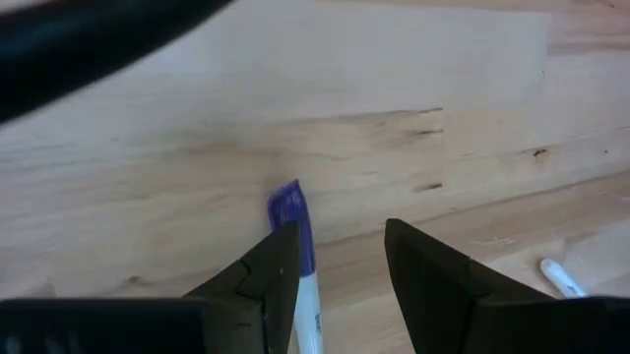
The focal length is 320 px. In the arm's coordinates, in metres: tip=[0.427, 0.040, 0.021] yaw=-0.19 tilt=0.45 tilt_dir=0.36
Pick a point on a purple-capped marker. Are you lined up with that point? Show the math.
Purple-capped marker: pixel (293, 212)
Spot straight below the gripper: (315, 217)
Gap right in the picture: about -0.011 m
Gap up in the picture: about 0.005 m
Picture right, in the arm's axes = (cos(yaw), sin(yaw)) = (cos(-0.19), sin(-0.19)) = (0.982, -0.189)
Picture up, in the arm's axes = (-sin(yaw), cos(yaw)) = (0.189, 0.982)
Move = gap right * picture right + gap up * picture up = -0.011 * (0.982, -0.189) + 0.005 * (0.189, 0.982) = (-0.010, 0.007) m
Target = tip + move = (0.427, 0.040) + (-0.010, 0.007) = (0.417, 0.047) m
Distance to move = sqrt((-0.010)^2 + 0.007^2) = 0.012 m
Lined up (within 0.02 m)? 0.012 < 0.02, so yes
